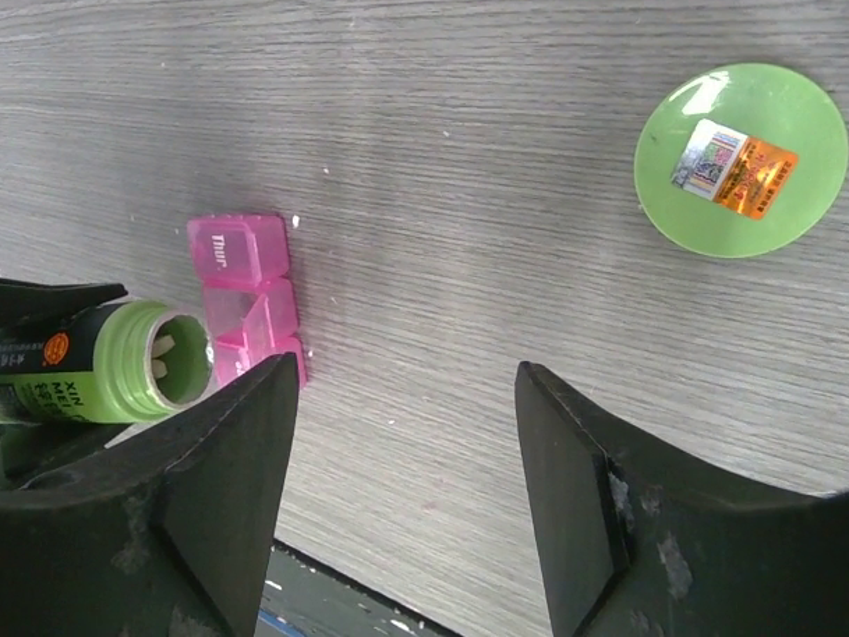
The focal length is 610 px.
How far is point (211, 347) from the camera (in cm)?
27.6
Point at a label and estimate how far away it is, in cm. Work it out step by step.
Pixel: (732, 170)
Endpoints: (686, 149), (780, 189)
Span in pixels = √((780 − 686)² + (189 − 149)²) = 102 px
True span ≈ 2.5 cm
Distance = focal length × true span / span in pixels = 610 × 2.5 / 102 = 15.0 cm
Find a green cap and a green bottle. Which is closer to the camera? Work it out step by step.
Green cap: at (760, 99), depth ≈ 14.5 cm
Green bottle: at (103, 365), depth ≈ 22.1 cm
Compare the depths: 14.5 < 22.1
Closer: green cap
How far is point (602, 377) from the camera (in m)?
0.209
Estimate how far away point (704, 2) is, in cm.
16.0
